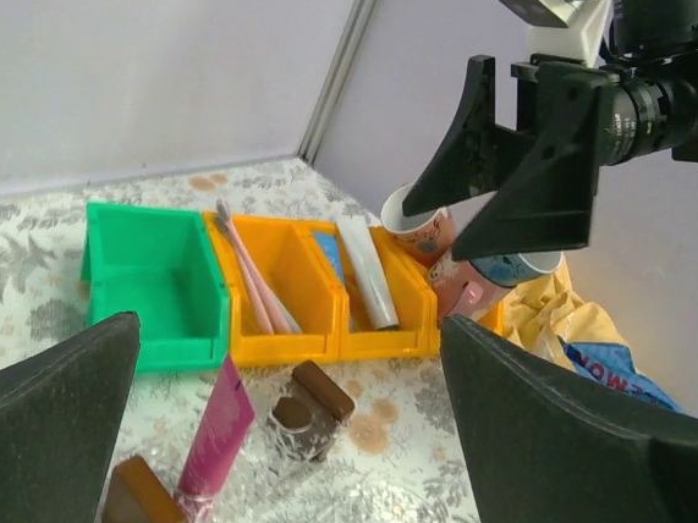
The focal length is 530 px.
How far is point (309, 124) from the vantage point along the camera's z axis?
3.278ft

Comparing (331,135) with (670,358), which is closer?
(670,358)

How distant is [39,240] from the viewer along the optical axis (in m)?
0.549

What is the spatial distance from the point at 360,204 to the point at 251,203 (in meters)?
0.215

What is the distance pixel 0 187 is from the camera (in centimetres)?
59.0

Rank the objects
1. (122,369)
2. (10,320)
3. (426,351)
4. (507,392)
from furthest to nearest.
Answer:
(426,351)
(10,320)
(122,369)
(507,392)

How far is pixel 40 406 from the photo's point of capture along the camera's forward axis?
8.8cm

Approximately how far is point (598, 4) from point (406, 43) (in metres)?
0.613

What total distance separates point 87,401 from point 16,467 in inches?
1.13

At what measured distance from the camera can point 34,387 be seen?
0.283ft

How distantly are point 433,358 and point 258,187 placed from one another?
0.386 m

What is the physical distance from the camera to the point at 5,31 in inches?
19.63

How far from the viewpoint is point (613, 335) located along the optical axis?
71.5cm

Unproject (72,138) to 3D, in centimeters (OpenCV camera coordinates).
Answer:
(-35.0, -15.6, 63.0)

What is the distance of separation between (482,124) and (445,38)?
531 mm

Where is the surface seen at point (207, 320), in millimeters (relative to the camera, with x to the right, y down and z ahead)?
(-140, 58, 505)

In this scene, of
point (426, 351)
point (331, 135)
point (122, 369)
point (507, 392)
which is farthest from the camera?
point (331, 135)

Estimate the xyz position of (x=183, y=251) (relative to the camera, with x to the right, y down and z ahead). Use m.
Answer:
(-0.190, -0.012, 0.588)

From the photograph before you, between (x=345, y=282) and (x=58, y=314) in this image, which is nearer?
(x=58, y=314)

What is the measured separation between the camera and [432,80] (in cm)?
86.9

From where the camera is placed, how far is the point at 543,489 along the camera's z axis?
0.093 m

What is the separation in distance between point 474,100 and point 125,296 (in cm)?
38.9

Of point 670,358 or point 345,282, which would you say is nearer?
point 345,282
